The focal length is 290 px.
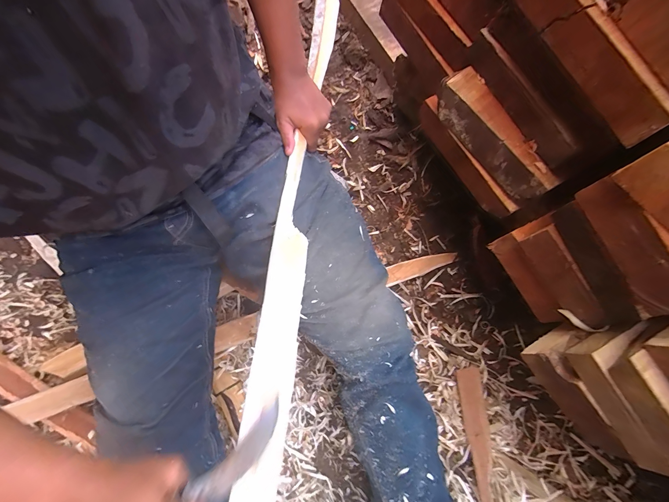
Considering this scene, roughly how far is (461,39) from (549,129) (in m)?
0.18

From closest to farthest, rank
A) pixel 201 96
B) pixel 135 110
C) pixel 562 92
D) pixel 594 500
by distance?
pixel 135 110
pixel 201 96
pixel 562 92
pixel 594 500

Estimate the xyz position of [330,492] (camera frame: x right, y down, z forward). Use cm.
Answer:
(-0.8, 45.6, 54.9)

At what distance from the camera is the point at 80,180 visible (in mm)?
257

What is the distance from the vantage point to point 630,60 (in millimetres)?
243

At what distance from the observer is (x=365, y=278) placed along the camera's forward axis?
0.38 metres

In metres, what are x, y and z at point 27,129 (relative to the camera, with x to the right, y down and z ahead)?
(-0.215, -0.085, 0.203)

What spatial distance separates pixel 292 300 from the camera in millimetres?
360

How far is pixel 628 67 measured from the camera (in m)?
0.24

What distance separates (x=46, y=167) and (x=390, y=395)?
0.44 metres

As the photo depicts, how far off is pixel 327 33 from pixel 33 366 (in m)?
0.88

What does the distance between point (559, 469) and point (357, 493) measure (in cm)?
37.9

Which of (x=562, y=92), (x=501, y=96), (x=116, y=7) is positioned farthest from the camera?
(x=501, y=96)

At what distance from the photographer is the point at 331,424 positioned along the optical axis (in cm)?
55.2

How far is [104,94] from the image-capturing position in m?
0.22

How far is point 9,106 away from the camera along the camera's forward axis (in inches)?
7.35

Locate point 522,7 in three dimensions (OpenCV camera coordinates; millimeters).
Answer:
(193, -250, 298)

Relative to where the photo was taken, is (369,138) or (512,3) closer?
(512,3)

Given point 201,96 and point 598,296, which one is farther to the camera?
point 598,296

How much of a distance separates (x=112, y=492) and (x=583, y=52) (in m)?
0.57

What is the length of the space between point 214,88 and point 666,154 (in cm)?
37.3

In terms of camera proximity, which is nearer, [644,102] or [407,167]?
[644,102]

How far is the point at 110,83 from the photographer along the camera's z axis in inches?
8.54
